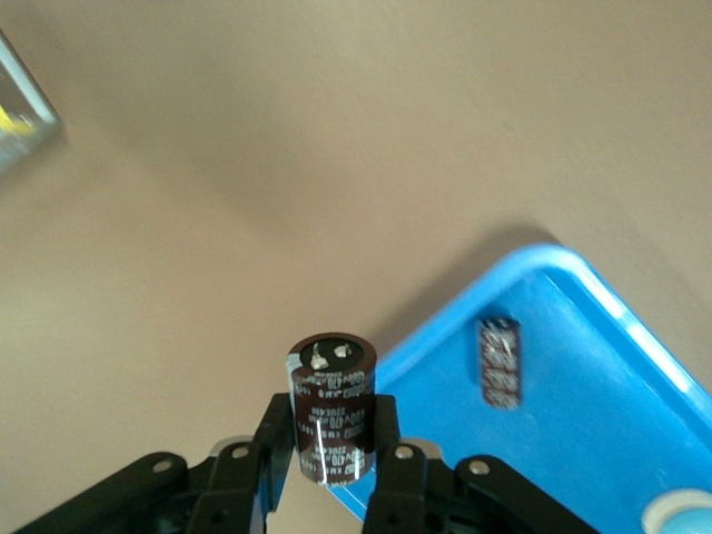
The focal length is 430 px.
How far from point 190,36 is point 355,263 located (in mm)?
200

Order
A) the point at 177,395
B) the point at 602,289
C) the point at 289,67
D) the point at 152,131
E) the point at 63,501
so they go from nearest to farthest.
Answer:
the point at 602,289, the point at 289,67, the point at 152,131, the point at 177,395, the point at 63,501

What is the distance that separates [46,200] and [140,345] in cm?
14.3

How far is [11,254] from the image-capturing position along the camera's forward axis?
37.5 cm

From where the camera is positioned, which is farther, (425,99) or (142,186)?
(142,186)

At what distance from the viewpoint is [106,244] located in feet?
1.17

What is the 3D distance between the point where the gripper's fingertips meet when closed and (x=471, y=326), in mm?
186

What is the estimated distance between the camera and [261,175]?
1.055ft

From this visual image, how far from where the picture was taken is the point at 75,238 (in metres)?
0.36

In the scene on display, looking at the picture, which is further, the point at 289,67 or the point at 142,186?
the point at 142,186

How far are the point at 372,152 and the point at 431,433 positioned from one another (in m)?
0.23

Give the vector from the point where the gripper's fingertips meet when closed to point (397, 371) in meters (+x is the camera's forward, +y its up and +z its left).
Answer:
(0.148, -0.010, -0.038)

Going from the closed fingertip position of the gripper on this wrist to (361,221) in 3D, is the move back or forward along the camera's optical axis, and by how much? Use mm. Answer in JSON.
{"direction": "forward", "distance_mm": 155}

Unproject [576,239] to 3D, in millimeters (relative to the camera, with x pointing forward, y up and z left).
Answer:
(299, 22, -152)

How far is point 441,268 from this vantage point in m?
0.32

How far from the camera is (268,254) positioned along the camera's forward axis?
0.34m

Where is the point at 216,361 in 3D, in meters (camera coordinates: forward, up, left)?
(0.372, -0.077, 0.124)

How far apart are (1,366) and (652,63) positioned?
1.924 ft

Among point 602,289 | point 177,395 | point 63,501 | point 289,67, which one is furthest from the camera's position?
point 63,501

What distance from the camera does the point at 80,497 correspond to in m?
0.10

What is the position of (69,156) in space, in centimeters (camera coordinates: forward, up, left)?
(34.1, 9.2, 23.2)

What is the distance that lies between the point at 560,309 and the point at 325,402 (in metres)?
0.23

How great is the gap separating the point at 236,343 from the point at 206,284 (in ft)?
0.18

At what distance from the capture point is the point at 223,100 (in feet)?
1.02

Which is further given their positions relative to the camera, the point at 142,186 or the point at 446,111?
the point at 142,186

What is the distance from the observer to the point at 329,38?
0.948 ft

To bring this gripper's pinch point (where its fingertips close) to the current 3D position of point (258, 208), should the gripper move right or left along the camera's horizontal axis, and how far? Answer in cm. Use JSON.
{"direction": "left", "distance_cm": 6.7}
